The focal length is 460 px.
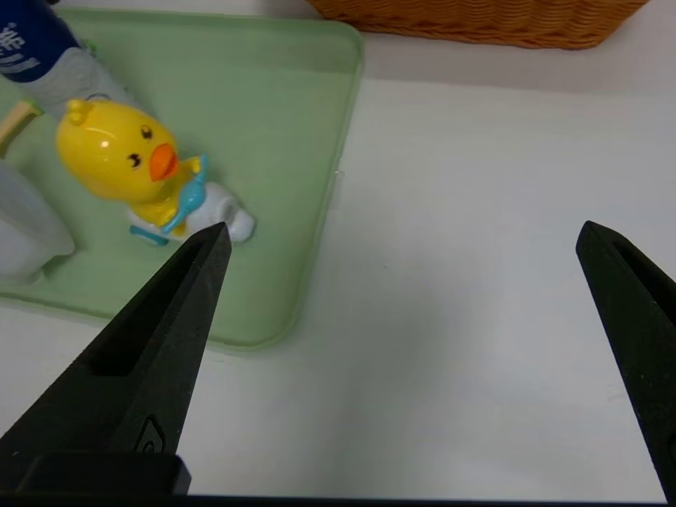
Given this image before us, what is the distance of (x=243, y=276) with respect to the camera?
0.317 meters

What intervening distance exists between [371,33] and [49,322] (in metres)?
0.330

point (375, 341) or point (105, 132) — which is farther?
point (375, 341)

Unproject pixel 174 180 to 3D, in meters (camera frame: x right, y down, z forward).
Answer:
(-0.096, -0.043, 0.275)

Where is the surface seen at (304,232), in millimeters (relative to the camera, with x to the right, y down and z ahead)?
(-23, -15, 320)

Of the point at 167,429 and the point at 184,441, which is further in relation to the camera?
the point at 184,441

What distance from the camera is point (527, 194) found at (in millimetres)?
302

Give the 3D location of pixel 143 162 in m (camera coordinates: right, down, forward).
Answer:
(-0.101, -0.048, 0.244)

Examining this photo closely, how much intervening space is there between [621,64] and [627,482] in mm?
282

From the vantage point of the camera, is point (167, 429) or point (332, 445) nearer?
point (167, 429)

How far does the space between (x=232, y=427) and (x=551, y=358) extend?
0.652ft

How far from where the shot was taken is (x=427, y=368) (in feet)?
0.903

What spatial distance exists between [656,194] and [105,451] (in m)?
0.334

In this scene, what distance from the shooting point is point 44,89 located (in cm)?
27.8

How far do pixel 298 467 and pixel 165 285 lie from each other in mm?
212

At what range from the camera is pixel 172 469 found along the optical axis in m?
0.058

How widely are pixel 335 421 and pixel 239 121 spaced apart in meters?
0.235

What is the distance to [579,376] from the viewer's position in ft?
0.845

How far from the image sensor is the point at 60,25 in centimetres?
26.8

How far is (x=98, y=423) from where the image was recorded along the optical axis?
0.066m

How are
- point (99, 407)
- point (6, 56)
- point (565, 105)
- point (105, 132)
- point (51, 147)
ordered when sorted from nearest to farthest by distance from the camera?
point (99, 407)
point (105, 132)
point (6, 56)
point (565, 105)
point (51, 147)

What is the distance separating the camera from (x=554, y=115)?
319 millimetres

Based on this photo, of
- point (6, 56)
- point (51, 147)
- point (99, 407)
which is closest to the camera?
point (99, 407)
